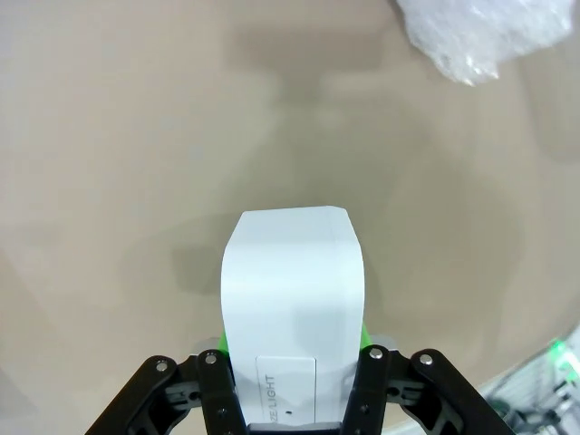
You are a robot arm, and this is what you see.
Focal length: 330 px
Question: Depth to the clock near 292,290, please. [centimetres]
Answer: 9.3 cm

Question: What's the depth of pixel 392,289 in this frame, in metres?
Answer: 0.196 m

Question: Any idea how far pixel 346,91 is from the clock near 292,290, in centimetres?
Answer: 10.7 cm

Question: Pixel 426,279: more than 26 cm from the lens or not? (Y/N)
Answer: N

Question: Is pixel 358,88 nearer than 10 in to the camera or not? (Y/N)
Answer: Y

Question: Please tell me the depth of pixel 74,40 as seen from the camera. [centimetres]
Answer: 13.4 cm

